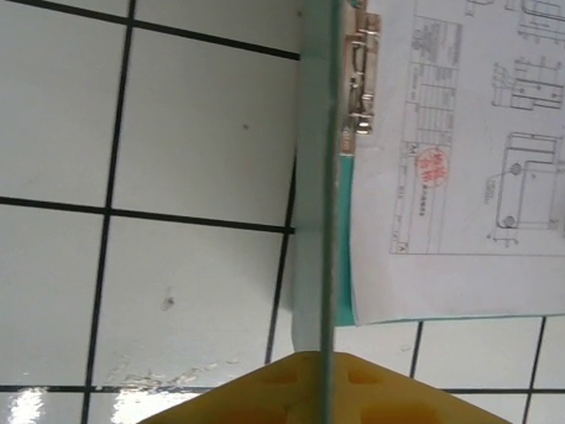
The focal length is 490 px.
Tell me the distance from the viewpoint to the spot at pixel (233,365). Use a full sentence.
The spot at pixel (233,365) appears at a camera distance of 29.4 centimeters.

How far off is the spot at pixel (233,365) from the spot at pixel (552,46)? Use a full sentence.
The estimated distance from the spot at pixel (233,365) to the spot at pixel (552,46) is 28.8 centimeters.

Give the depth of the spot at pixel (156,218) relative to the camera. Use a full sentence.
From the lens, the spot at pixel (156,218) is about 27.2 centimeters away.

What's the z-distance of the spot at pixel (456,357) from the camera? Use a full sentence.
From the viewpoint of this photo, the spot at pixel (456,357) is 32.9 centimeters away.

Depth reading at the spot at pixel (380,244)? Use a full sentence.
The camera sees the spot at pixel (380,244) at a depth of 30.1 centimeters.

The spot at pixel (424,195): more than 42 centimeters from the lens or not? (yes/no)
No.

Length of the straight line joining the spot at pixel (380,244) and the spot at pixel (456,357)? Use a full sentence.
The straight-line distance between the spot at pixel (380,244) and the spot at pixel (456,357) is 10.3 centimeters.

